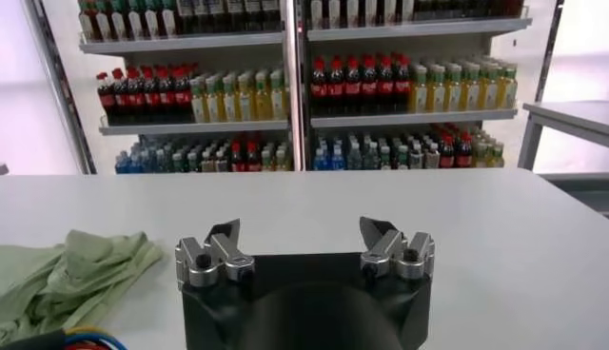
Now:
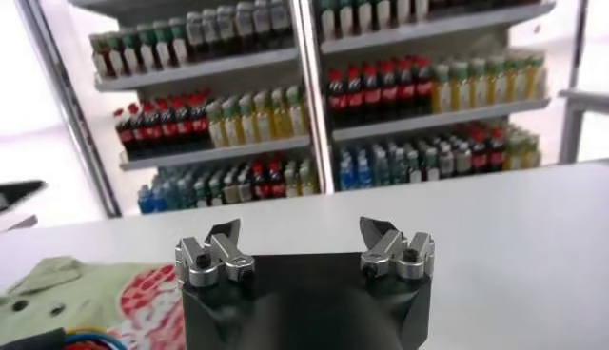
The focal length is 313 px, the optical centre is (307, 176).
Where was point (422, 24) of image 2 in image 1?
[407, 24]
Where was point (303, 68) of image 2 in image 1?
[287, 53]
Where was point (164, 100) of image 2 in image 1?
[149, 69]
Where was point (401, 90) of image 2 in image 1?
[380, 86]
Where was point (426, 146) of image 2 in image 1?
[399, 143]
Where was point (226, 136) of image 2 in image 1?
[208, 112]
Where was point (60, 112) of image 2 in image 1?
[43, 69]
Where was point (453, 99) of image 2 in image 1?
[428, 100]
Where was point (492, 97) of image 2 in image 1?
[464, 103]
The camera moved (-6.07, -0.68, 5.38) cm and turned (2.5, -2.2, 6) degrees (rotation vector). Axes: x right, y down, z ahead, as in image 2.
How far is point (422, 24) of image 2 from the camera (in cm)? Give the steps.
In image 1: (407, 24)
Lens distortion: small
Without the rotation = (407, 24) rotated by (-2.5, 2.2, -6) degrees = (402, 29)
Shift in x = 402 − 422 = -20 px
Pixels from centre = 402 − 307 = 95 px
Depth = (focal length × move right − pixels from centre × move ahead) / shift = (313 × (-6.07) − 95 × 5.38) / (-20) = (-1899.91 − 511.1) / (-20) = -2411.01 / (-20) = 120.6 cm
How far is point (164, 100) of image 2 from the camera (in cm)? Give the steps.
In image 1: (149, 69)
Lens distortion: small
Without the rotation = (149, 69) rotated by (-2.5, 2.2, -6) degrees = (156, 102)
Shift in x = 156 − 164 = -8 px, too small to triangulate
Estimated depth ≈ 144.9 cm
